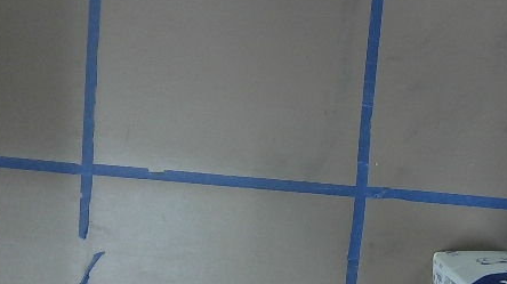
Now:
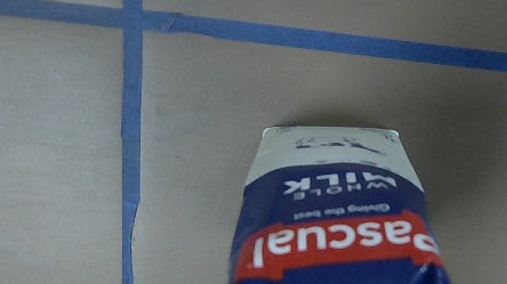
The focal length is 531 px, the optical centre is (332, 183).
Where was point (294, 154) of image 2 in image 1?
[485, 267]
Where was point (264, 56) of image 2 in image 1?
[435, 210]
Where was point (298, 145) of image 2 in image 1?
[480, 262]
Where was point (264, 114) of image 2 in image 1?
[433, 244]
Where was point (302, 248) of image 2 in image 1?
out of view
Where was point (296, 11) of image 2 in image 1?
[455, 185]
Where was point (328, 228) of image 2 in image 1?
out of view
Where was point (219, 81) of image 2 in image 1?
[409, 225]
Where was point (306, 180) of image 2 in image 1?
out of view
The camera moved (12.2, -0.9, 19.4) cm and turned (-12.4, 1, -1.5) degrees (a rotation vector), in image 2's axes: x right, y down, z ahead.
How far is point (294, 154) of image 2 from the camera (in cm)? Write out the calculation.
Same point in image 1: (485, 267)
Lens distortion: small
Corrected for the turn = (485, 267) rotated by (12.4, -1, 1.5) degrees = (473, 155)
Shift in x = 473 - 294 = 179 px
Pixels from centre = 473 - 332 = 141 px
Depth = (focal length * move right - pixels from centre * move ahead) / shift = (531 * 12.2 - 141 * 19.4) / 179 = (6478.2 - 2735.4) / 179 = 3742.8 / 179 = 20.9 cm
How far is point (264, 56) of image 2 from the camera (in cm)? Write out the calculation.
Same point in image 1: (435, 210)
Lens distortion: small
Corrected for the turn = (435, 210) rotated by (12.4, -1, 1.5) degrees = (427, 97)
Shift in x = 427 - 264 = 163 px
Pixels from centre = 427 - 332 = 95 px
Depth = (focal length * move right - pixels from centre * move ahead) / shift = (531 * 12.2 - 95 * 19.4) / 163 = (6478.2 - 1843) / 163 = 4635.2 / 163 = 28.4 cm
